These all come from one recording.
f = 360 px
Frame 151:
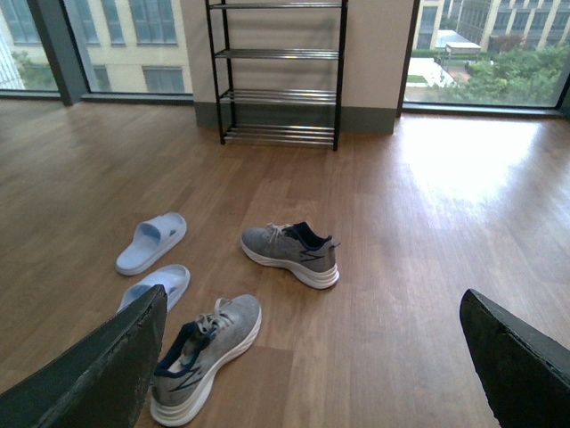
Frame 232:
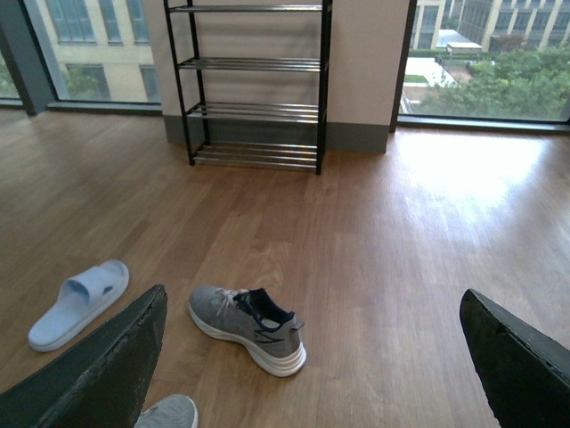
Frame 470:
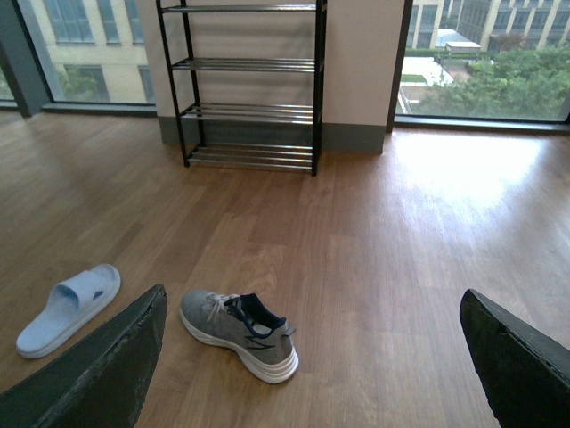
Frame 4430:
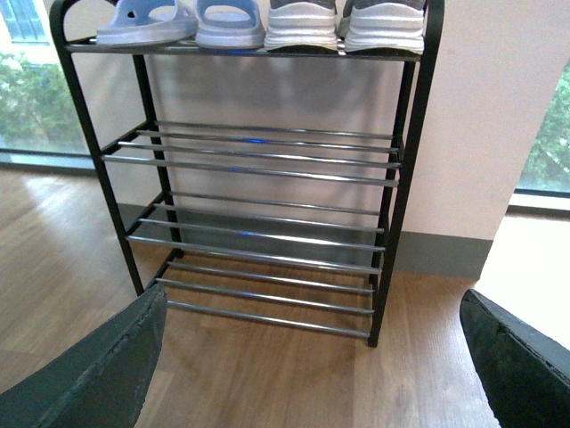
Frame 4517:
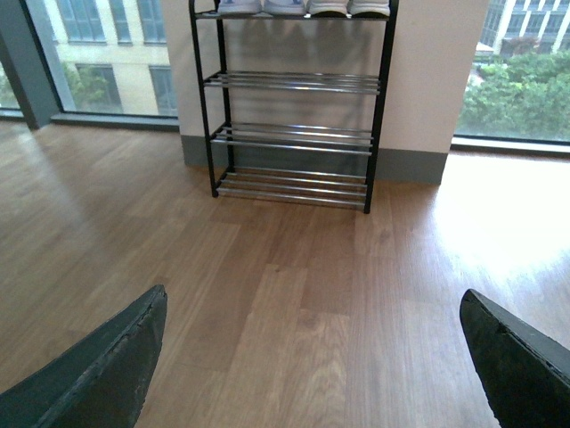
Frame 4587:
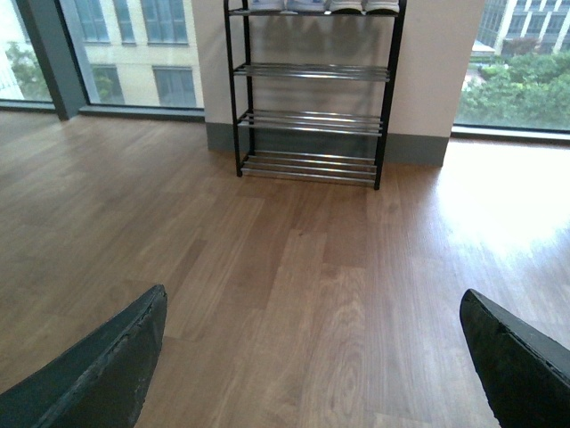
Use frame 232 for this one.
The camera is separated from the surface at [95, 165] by 138.2 cm.
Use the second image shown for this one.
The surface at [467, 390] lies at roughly 60.8 cm from the camera.
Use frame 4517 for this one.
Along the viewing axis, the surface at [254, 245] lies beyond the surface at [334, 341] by 25.8 cm.
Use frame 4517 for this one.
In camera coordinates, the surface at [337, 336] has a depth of 69.5 cm.
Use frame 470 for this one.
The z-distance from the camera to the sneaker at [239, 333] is 60.5 cm.
